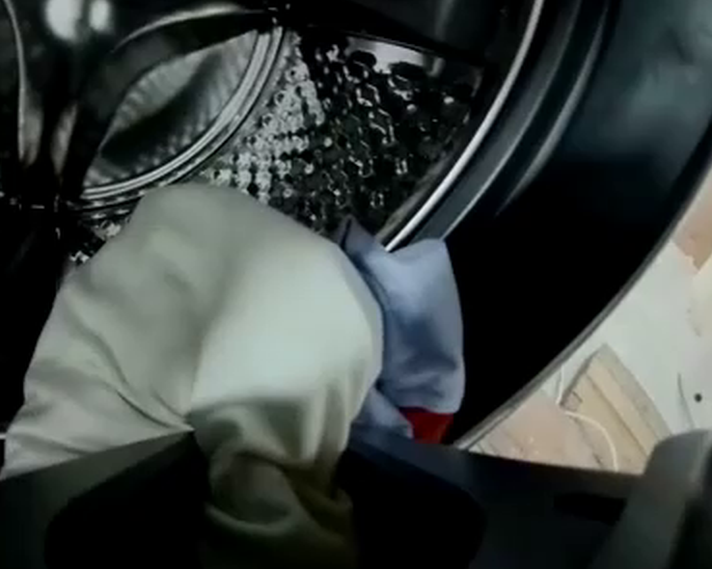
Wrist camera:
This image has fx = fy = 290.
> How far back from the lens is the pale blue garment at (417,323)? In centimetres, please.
11.7
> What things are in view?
A washing machine drum, a whitish cloth, a light blue cloth with a bit of red beside it, and dark gripper fingers are in view.
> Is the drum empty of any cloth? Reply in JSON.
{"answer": "no"}
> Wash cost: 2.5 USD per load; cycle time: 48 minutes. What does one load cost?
One load costs 2.5 USD.
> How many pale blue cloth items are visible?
Just one
